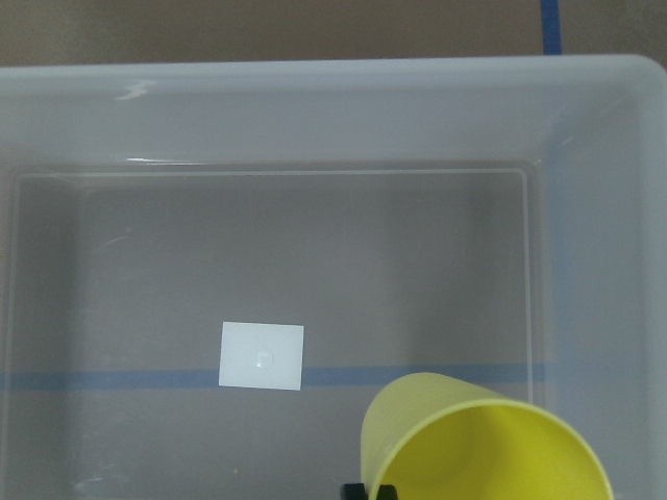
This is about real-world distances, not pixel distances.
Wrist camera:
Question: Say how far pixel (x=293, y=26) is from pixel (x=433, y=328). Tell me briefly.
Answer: Close to 19.0 centimetres.

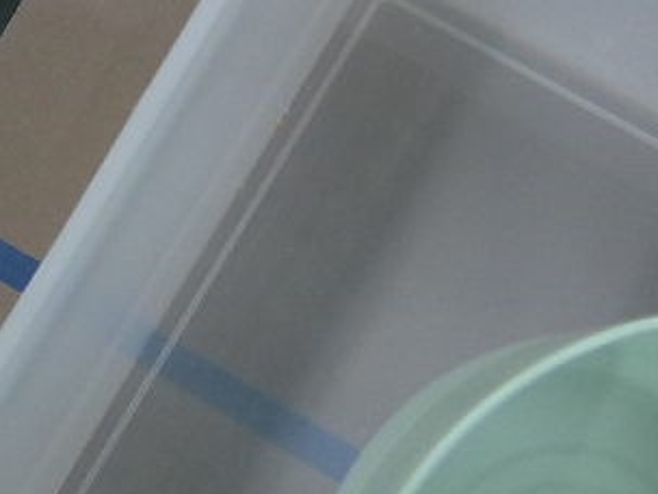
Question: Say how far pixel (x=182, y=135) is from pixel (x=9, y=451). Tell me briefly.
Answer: Close to 7.4 centimetres.

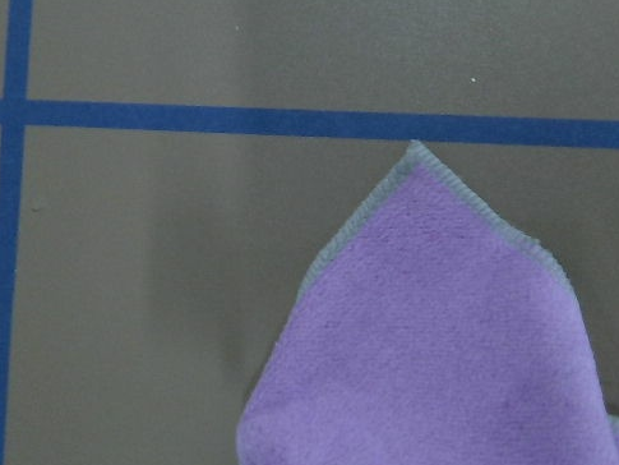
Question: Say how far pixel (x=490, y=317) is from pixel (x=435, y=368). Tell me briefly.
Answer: Close to 2.6 centimetres.

